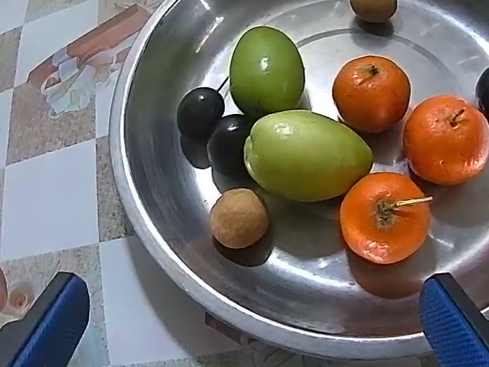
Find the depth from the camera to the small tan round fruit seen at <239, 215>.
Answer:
About 173 millimetres.
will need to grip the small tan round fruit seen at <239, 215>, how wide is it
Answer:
About 24 millimetres.
